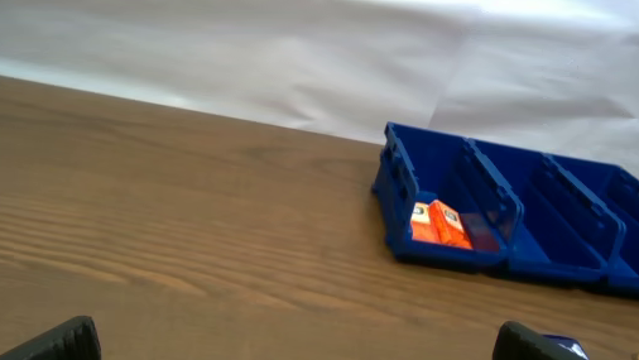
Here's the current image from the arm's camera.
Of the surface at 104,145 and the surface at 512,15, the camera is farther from the surface at 512,15.
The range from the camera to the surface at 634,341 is 38.1 centimetres.
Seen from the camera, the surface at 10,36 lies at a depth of 54.5 centimetres.
